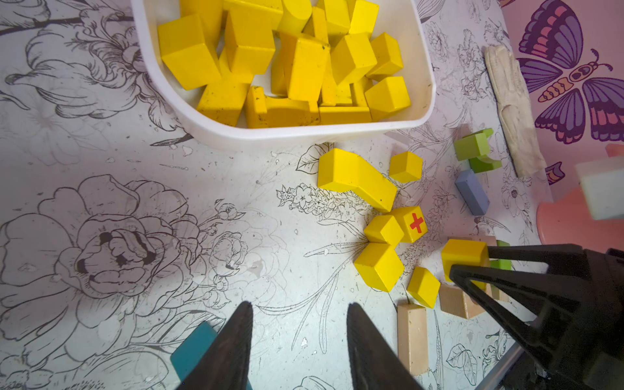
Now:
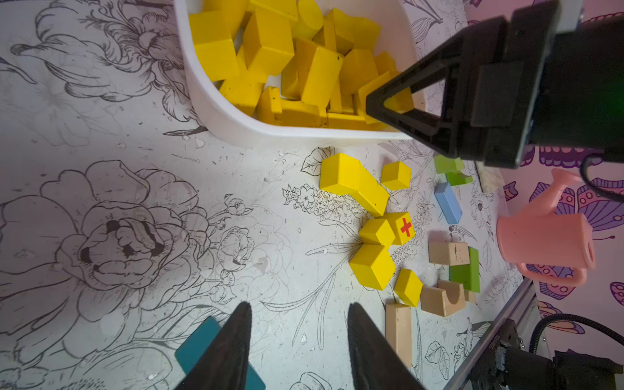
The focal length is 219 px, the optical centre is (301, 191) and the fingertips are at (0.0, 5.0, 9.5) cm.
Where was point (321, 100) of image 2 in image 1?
[310, 95]
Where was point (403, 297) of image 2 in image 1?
[417, 298]
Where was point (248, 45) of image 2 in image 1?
[229, 46]
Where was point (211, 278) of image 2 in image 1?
[204, 283]
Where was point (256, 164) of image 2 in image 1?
[247, 167]
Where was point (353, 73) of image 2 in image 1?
[348, 61]
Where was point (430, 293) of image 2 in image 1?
[450, 293]
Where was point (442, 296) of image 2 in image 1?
[463, 296]
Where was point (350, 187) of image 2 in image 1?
[348, 184]
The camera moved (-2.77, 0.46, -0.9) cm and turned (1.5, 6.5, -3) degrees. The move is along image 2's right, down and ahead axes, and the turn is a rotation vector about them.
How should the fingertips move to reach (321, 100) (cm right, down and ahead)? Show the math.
Same point in image 1: (310, 95)
Lens distortion: small
With the camera's turn undone = (310, 95) rotated by (-1.5, -6.5, 3) degrees = (290, 102)
Shift in x = 290 - 321 = -31 px
Pixels from centre = 290 - 301 = -11 px
Depth = (focal length · move right - pixels from centre · move ahead) / shift = (219 · (-2.77) - (-11) · (-0.9)) / (-31) = (-606.63 - 9.9) / (-31) = -616.53 / (-31) = 19.9 cm
Right of the camera ≈ 1.8 cm
Down from the camera ≈ -7.7 cm
Offset = (right, down, depth) - fingertips = (1.8, -7.7, 19.9) - (0.0, 5.0, 9.5) = (1.8, -12.7, 10.4) cm
If I closed now, would that point be between the fingertips? no
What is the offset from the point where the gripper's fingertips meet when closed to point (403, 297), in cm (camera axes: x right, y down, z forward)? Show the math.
Same point in image 1: (417, 298)
Lens distortion: small
With the camera's turn undone = (417, 298) rotated by (-1.5, -6.5, 3) degrees = (383, 305)
Shift in x = 383 - 403 = -20 px
Pixels from centre = 383 - 301 = 82 px
Depth = (focal length · move right - pixels from centre · move ahead) / shift = (219 · (-2.77) - 82 · (-0.9)) / (-20) = (-606.63 - (-73.8)) / (-20) = -532.83 / (-20) = 26.6 cm
Right of the camera ≈ 12.4 cm
Down from the camera ≈ 12.1 cm
Offset = (right, down, depth) - fingertips = (12.4, 12.1, 26.6) - (0.0, 5.0, 9.5) = (12.4, 7.1, 17.1) cm
If I closed now, would that point be between the fingertips? no
